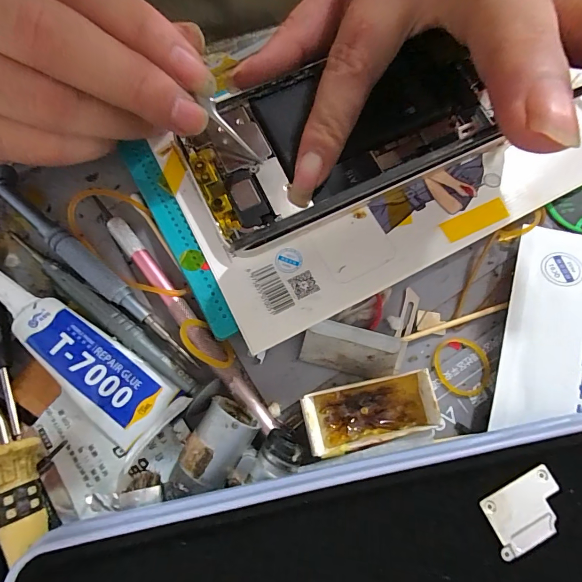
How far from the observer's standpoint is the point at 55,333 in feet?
0.453

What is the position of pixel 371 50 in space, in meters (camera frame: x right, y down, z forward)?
(0.030, -0.090, 0.136)

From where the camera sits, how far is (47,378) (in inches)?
5.79

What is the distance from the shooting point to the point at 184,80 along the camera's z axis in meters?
0.140

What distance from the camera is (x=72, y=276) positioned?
0.153 metres

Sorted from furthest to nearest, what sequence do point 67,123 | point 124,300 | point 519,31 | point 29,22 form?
1. point 124,300
2. point 67,123
3. point 29,22
4. point 519,31

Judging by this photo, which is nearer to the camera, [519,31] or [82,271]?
[519,31]

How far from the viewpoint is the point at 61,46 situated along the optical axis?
112 mm

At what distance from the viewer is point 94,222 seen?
169 millimetres

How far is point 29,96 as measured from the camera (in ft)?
0.387

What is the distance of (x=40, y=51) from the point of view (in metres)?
0.111

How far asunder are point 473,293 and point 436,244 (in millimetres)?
27

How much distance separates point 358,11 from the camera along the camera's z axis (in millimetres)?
133

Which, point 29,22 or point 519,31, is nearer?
point 519,31

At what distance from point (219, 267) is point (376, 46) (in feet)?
0.340

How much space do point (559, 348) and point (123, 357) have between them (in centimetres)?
16.9

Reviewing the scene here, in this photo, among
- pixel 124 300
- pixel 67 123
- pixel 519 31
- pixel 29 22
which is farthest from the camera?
pixel 124 300

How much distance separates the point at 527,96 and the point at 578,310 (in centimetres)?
10.3

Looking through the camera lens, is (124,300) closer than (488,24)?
No

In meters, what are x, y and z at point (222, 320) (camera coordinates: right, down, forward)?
(-0.028, 0.012, 0.148)

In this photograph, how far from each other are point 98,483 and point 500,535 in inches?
5.29

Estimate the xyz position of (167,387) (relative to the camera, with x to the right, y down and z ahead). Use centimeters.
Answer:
(-4.9, 3.8, 14.3)

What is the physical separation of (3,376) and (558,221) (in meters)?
0.244
